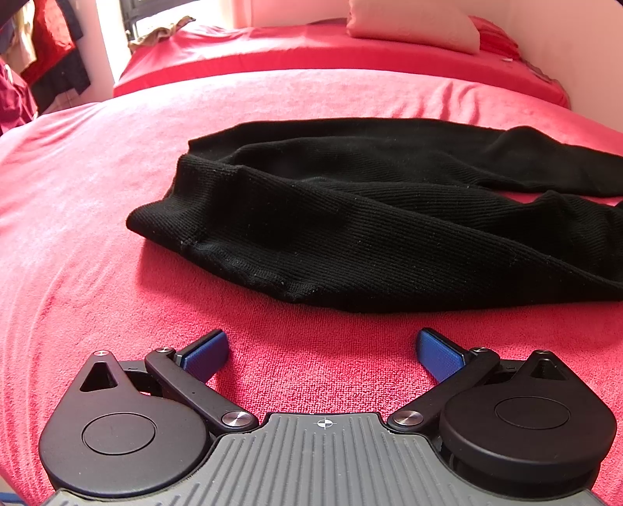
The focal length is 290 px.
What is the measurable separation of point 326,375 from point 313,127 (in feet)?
0.822

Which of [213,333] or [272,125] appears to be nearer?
[213,333]

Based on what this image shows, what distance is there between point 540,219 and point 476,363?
13.8 centimetres

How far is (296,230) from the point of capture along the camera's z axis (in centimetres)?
17.0

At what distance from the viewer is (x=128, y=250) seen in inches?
7.75

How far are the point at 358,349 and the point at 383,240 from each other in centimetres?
6.1

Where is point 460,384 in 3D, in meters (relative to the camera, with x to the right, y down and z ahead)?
(0.042, 0.037, 0.076)

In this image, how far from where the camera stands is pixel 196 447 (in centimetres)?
5.0

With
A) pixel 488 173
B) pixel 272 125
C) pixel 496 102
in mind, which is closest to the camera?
pixel 488 173

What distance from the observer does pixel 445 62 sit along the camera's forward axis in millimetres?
722

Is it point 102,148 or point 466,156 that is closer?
point 466,156

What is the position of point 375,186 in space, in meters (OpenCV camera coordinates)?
(0.036, -0.053, 0.191)

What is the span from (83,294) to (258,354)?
155 mm

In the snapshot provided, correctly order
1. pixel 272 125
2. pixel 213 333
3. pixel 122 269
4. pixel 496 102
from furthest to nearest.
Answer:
pixel 496 102
pixel 272 125
pixel 122 269
pixel 213 333

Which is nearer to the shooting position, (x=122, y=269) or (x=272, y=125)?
(x=122, y=269)

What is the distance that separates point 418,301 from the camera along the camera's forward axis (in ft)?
0.490

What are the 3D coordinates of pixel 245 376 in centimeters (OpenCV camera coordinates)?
(-3.9, 5.7, 13.8)

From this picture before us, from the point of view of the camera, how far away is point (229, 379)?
0.136 meters

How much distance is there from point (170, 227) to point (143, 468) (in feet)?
0.529

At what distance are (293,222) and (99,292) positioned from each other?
0.513 ft

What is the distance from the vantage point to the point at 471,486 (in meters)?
0.039

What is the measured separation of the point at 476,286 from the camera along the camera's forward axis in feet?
0.483

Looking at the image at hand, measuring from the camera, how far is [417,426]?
6.0 cm
